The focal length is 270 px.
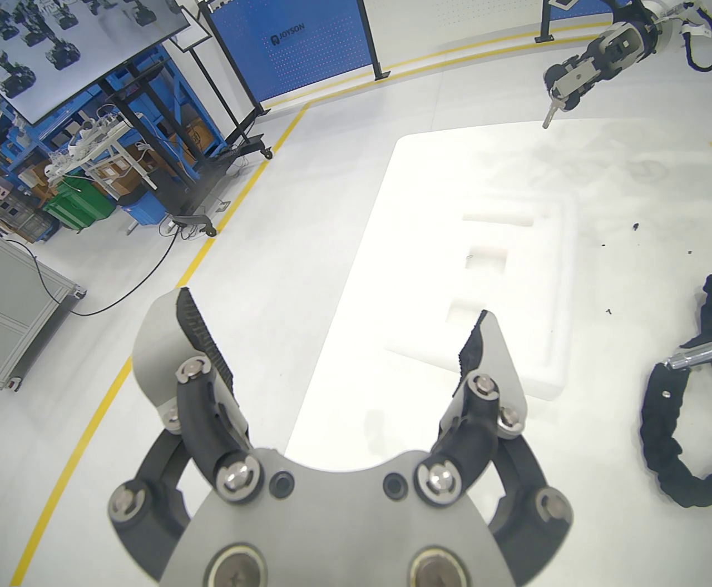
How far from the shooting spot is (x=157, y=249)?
218.8 cm

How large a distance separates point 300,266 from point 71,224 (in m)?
3.905

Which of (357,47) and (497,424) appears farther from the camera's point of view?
(357,47)

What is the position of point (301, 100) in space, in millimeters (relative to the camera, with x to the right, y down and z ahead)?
(-480, -2366, 3082)

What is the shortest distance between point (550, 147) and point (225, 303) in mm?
1486

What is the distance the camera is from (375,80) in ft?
8.619

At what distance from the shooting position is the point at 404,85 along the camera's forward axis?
2.338m

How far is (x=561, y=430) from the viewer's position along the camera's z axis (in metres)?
0.257

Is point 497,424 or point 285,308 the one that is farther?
point 285,308

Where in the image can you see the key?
(549, 117)

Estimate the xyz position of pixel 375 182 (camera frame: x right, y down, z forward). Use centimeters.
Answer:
(20.5, -72.3, 163.5)

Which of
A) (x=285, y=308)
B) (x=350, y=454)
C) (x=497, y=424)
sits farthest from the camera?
(x=285, y=308)

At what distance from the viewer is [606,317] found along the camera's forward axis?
303 millimetres

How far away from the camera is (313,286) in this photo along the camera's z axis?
1.319 m

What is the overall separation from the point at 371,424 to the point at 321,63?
3.547m

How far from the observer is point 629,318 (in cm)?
29.3

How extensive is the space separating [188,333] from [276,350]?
3.687 feet

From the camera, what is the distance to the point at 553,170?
456 millimetres
